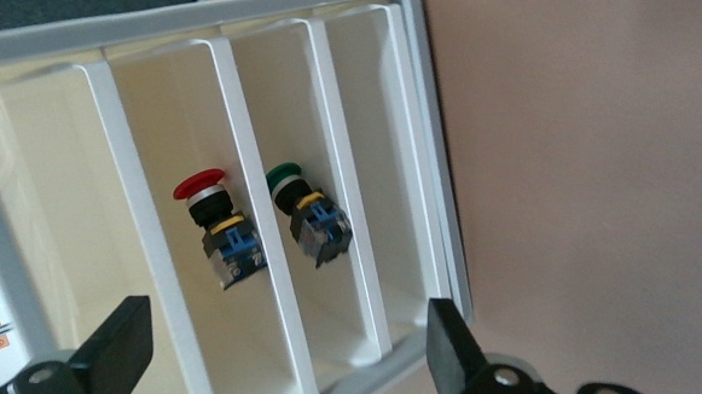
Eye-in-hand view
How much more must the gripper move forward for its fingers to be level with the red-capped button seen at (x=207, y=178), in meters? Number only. 0.164
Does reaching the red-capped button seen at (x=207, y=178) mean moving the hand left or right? left
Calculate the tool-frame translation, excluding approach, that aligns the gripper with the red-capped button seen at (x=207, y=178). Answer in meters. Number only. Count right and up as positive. -0.068, 0.026
